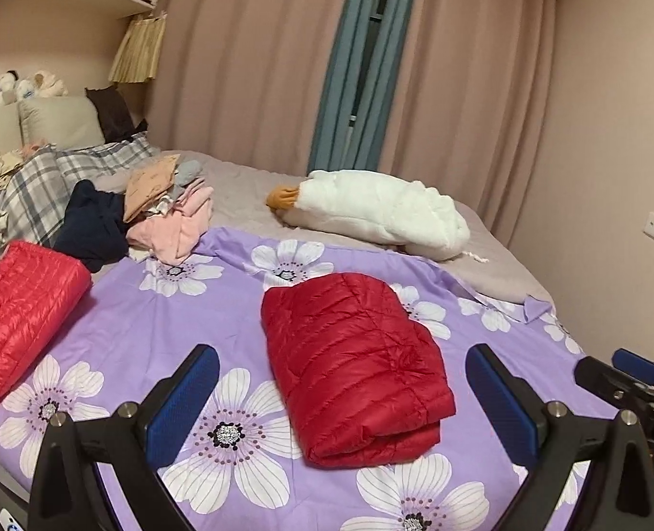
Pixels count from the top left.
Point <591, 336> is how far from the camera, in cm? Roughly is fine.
Its depth is about 87 cm.
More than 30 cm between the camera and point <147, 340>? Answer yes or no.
Yes.
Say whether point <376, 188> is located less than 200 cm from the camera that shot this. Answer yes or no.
Yes.
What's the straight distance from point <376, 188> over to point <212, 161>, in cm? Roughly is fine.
roughly 94 cm
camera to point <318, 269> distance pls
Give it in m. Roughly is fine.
Roughly 0.77 m.
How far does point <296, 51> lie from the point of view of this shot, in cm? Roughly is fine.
About 119 cm.
